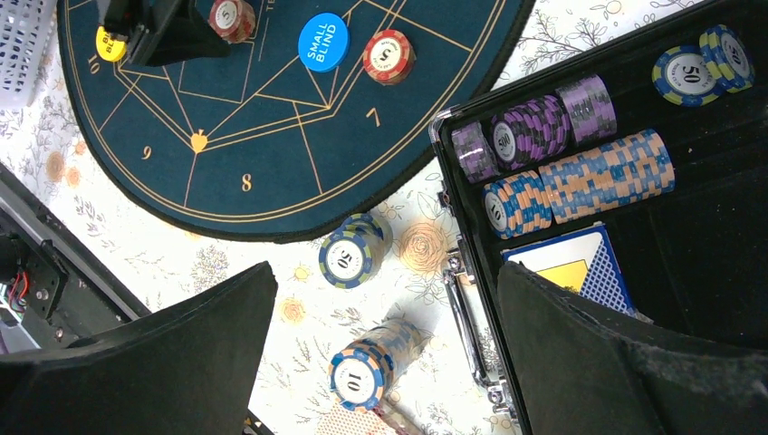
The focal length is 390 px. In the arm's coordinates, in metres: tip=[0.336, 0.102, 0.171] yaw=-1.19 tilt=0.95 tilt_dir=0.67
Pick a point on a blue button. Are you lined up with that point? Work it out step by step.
Blue button: pixel (323, 38)
Spot straight below the gripper: (459, 251)
Error right in the image ≈ -0.121 m
Error up in the image ≈ 0.182 m
Image right, in the arm's axes = (cos(yaw), sin(yaw)) = (cos(-1.19), sin(-1.19)) = (0.372, -0.928)
Image up, in the arm's axes = (-sin(yaw), cos(yaw)) = (0.928, 0.372)
Move = error right × image right + error up × image up = -0.121 × (0.372, -0.928) + 0.182 × (0.928, 0.372) = (0.124, 0.180) m
Target = tip + move = (0.336, 0.102) + (0.124, 0.180) = (0.460, 0.282) m
Distance to move = √(0.124² + 0.180²) = 0.219 m
Lined up (within 0.02 m)? 0.219 ≥ 0.02, so no
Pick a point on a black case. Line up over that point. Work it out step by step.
Black case: pixel (689, 236)
Spot straight below the gripper: (459, 251)
Error right in the image ≈ 0.137 m
Error up in the image ≈ 0.010 m
Image right, in the arm's axes = (cos(yaw), sin(yaw)) = (cos(-1.19), sin(-1.19)) = (0.372, -0.928)
Image up, in the arm's axes = (-sin(yaw), cos(yaw)) = (0.928, 0.372)
Move = error right × image right + error up × image up = 0.137 × (0.372, -0.928) + 0.010 × (0.928, 0.372) = (0.060, -0.123) m
Target = tip + move = (0.336, 0.102) + (0.060, -0.123) = (0.396, -0.021) m
Distance to move = √(0.060² + (-0.123)²) = 0.137 m
Lined up to begin with (within 0.02 m)? 0.137 ≥ 0.02, so no
